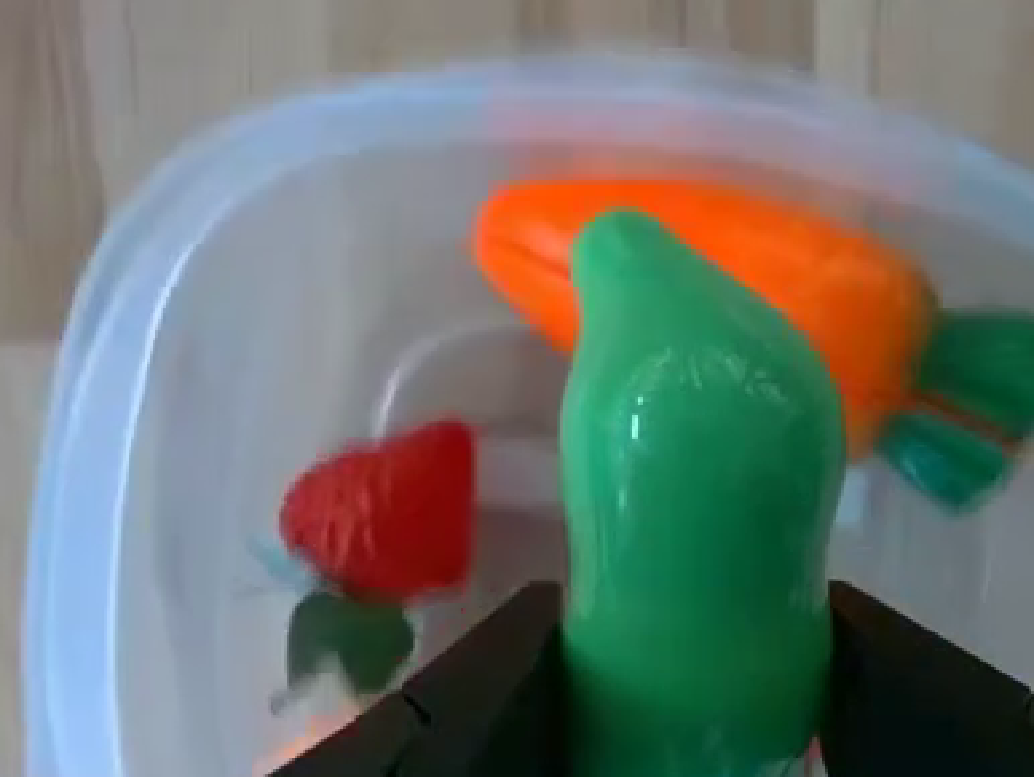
The strawberry seen at x=376, y=521 appears at a camera distance of 0.133 m.
The physical width of the strawberry seen at x=376, y=521 comes out to 0.029 m.
